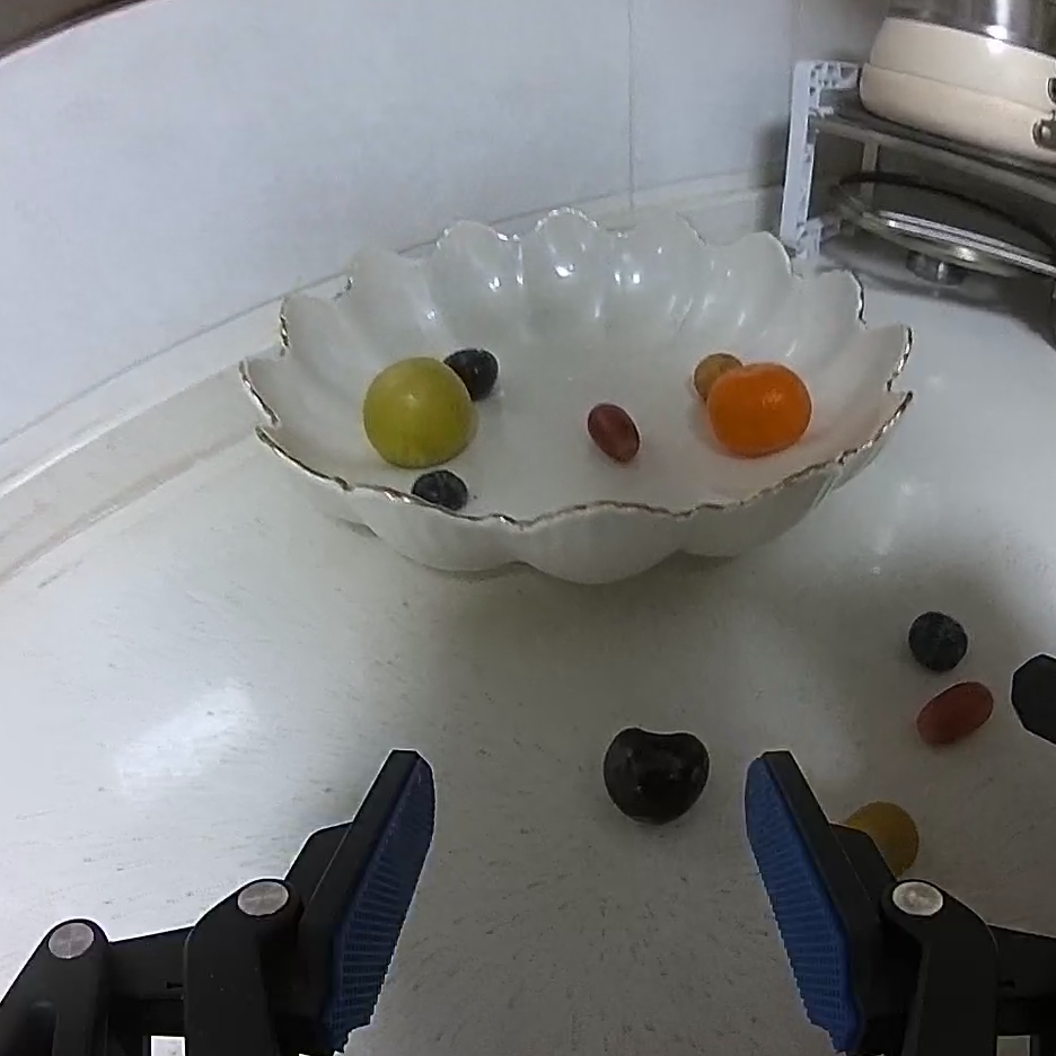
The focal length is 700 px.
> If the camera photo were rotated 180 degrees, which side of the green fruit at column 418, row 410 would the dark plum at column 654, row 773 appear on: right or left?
left
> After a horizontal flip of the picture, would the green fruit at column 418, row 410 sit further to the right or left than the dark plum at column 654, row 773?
right
